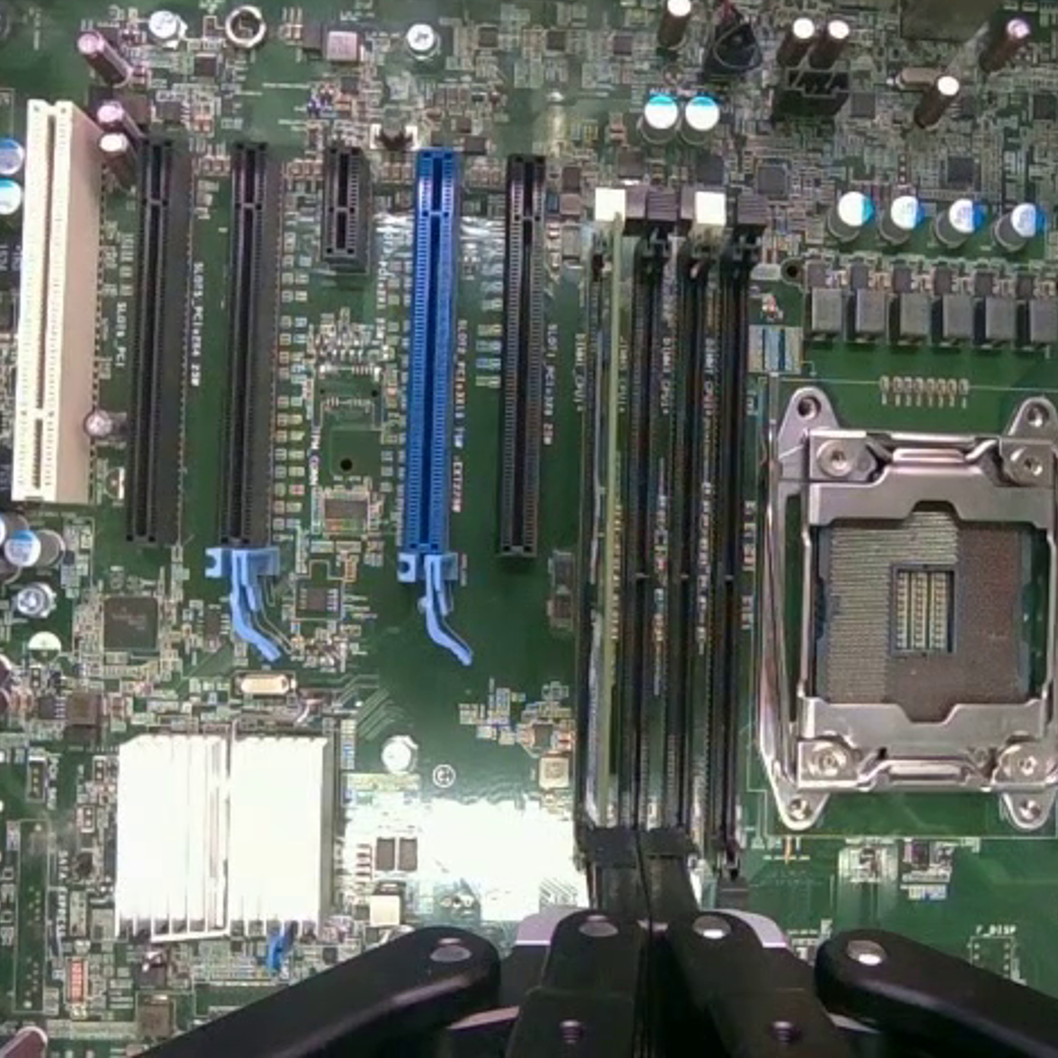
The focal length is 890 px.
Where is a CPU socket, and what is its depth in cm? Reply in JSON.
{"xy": [928, 657], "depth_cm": 20.8}
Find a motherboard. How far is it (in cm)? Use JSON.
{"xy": [513, 416], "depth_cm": 20.4}
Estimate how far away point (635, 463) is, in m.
0.206
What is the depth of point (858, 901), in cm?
20.8
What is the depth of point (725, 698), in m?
0.206
